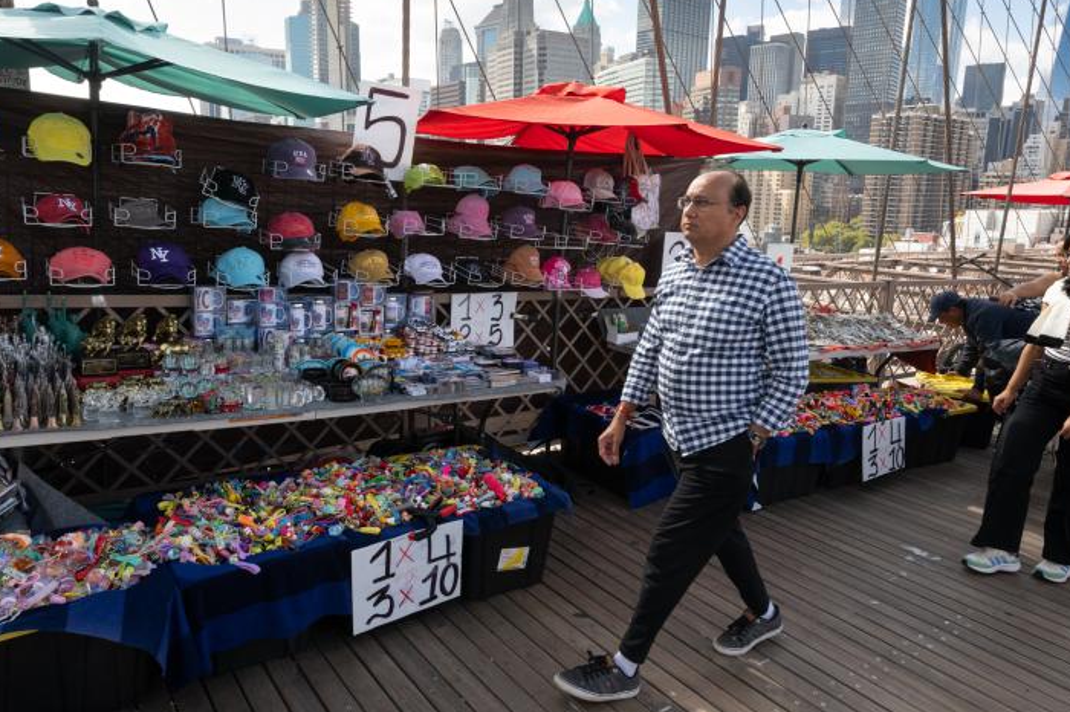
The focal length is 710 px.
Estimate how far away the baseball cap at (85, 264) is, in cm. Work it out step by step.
Edge pixels: (47, 267), (114, 267)
True size: about 38.0 cm
Apparent size = 114 - 47 = 67 px
Depth = focal length * true size / apparent size = 710 * 38.0 / 67 = 402.7 cm
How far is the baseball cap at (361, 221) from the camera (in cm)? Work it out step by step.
Edge pixels: (335, 226), (385, 226)
True size: about 35.4 cm
Apparent size = 385 - 335 = 50 px
Depth = focal length * true size / apparent size = 710 * 35.4 / 50 = 502.7 cm
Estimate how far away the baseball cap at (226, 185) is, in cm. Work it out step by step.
Edge pixels: (202, 179), (258, 192)
True size: about 36.8 cm
Apparent size = sqrt((258 - 202)^2 + (192 - 179)^2) = 57 px
Depth = focal length * true size / apparent size = 710 * 36.8 / 57 = 458.4 cm
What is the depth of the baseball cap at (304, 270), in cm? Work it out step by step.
Edge pixels: (277, 271), (325, 271)
True size: about 31.4 cm
Apparent size = 325 - 277 = 48 px
Depth = focal length * true size / apparent size = 710 * 31.4 / 48 = 464.5 cm
